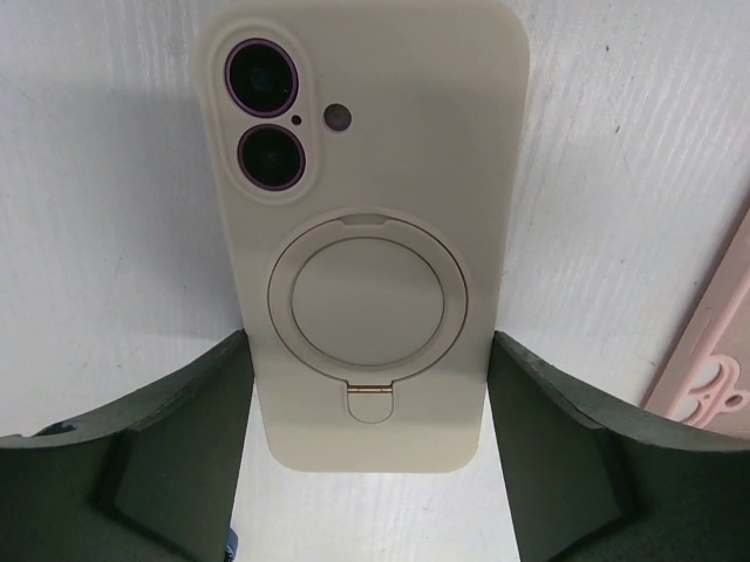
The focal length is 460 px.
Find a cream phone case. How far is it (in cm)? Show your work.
Location: (368, 258)
Edges: (226, 235), (504, 235)
Span in the image = 504 - 226 = 278 px
Physical span ~ 7.0 cm
Distance = focal length * physical span / span in the image = 460 * 7.0 / 278 = 11.6 cm
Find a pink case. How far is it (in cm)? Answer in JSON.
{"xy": [701, 386], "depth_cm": 15.9}
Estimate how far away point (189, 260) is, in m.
0.132
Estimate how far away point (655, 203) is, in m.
0.124
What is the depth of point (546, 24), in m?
0.102
